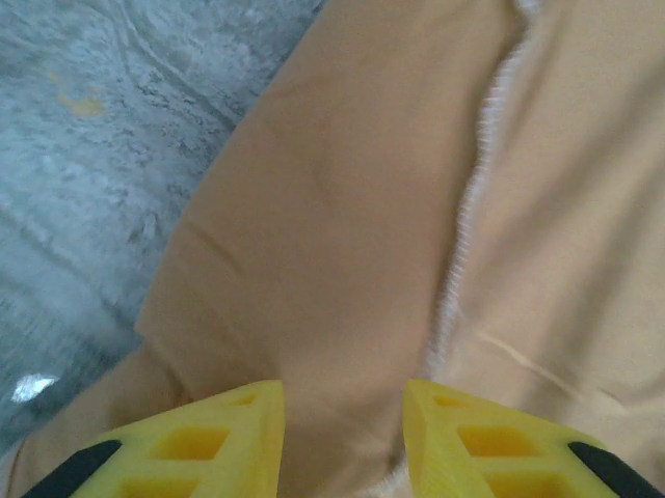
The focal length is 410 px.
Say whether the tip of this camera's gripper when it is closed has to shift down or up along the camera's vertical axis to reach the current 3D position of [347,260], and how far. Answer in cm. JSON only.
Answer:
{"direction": "up", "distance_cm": 3.2}

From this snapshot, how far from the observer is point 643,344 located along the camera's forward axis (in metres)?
0.168

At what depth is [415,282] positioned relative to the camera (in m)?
0.125

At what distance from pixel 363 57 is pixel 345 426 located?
0.108 meters

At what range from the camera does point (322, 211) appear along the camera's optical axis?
111 mm

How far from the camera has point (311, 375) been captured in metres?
0.120

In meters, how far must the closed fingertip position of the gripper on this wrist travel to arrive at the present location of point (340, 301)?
0.033

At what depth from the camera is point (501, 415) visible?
7.1 centimetres

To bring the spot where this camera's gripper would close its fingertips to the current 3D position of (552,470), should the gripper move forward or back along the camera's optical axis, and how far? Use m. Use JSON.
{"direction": "back", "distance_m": 0.036}

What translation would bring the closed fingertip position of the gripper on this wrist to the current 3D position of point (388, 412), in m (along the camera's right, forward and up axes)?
(0.015, 0.039, -0.018)

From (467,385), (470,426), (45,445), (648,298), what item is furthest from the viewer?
(648,298)

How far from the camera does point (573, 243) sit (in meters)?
0.145

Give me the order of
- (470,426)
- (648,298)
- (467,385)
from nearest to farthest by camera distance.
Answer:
(470,426), (467,385), (648,298)

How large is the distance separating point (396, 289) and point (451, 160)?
0.137ft

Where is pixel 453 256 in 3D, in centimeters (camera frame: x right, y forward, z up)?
(3.6, 12.7, -0.2)

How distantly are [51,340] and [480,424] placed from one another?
0.101 meters

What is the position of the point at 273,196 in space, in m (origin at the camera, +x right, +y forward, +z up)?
(-0.017, 0.107, 0.014)

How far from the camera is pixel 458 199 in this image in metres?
0.123

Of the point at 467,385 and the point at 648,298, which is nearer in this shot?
the point at 467,385

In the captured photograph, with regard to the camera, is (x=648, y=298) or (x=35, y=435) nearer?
(x=35, y=435)

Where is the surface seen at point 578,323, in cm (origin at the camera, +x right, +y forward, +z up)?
(9.3, 15.6, -2.8)

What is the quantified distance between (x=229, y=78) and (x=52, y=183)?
0.047m

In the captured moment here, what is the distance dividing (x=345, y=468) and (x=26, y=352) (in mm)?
96

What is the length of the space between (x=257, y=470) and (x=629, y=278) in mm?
159

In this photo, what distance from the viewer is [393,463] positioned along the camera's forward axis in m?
0.135

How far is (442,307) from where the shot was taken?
131 mm

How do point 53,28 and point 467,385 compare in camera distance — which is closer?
point 53,28
